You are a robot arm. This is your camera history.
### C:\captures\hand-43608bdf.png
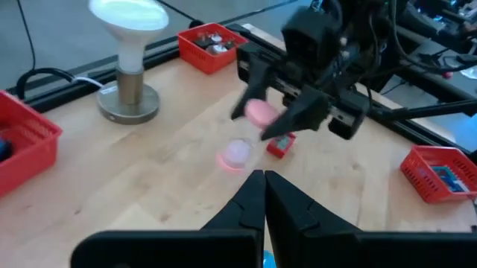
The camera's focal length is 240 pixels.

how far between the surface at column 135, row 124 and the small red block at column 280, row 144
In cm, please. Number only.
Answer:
25.2
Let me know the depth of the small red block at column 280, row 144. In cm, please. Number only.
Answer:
44.2
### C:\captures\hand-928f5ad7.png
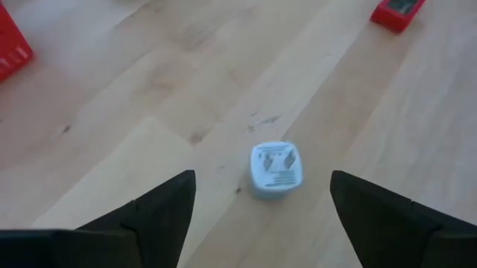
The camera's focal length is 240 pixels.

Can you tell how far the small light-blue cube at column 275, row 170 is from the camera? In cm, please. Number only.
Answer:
14.0
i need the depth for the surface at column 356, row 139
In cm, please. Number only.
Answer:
19.0
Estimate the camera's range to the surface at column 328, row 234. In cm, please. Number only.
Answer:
16.0
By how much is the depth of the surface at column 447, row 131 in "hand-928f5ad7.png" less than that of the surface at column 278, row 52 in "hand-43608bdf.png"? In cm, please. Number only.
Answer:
50.7
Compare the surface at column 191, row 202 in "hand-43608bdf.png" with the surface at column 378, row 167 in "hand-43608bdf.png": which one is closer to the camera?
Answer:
surface at column 191, row 202 in "hand-43608bdf.png"
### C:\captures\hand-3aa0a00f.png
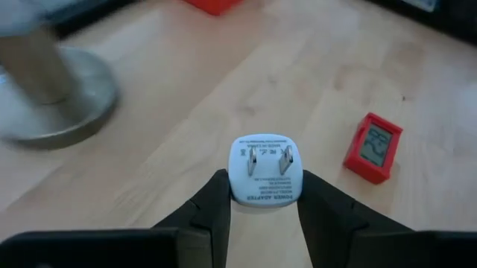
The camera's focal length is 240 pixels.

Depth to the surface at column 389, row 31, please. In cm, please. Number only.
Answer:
34.6
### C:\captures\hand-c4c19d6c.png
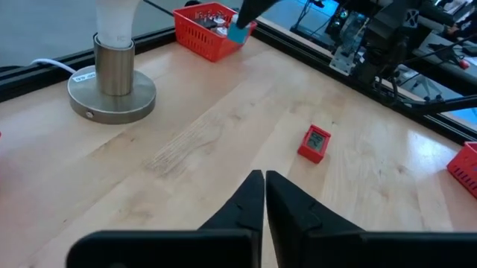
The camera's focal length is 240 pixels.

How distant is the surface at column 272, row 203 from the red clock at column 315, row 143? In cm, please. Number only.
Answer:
28.0
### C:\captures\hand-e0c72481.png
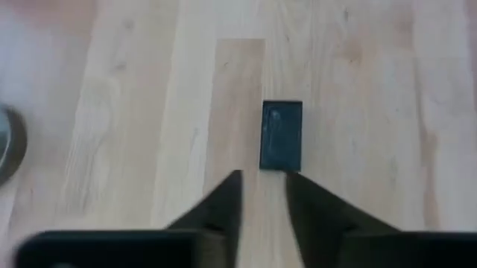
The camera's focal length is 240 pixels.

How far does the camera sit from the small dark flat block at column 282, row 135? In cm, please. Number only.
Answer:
19.7
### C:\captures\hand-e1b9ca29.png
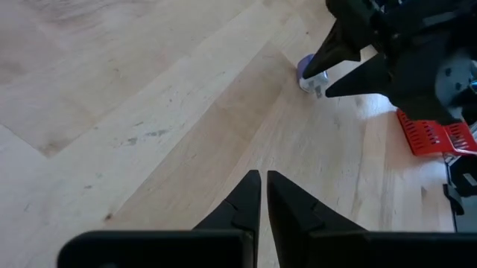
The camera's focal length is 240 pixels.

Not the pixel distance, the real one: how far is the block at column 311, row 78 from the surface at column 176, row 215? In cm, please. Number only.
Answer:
21.4
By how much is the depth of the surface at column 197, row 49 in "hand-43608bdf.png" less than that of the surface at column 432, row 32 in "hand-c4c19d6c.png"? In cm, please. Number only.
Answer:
29.5
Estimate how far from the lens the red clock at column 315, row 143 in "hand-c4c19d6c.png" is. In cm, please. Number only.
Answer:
34.9
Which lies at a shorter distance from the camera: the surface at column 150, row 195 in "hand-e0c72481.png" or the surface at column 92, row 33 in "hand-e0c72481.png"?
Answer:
surface at column 150, row 195 in "hand-e0c72481.png"
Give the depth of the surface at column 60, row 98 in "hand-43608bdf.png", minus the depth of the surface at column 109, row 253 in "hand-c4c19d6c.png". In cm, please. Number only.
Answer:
33.6
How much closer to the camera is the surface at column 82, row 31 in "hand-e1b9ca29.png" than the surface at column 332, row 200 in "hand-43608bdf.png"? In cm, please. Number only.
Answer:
23.4
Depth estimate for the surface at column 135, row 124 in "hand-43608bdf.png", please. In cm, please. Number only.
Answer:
39.5
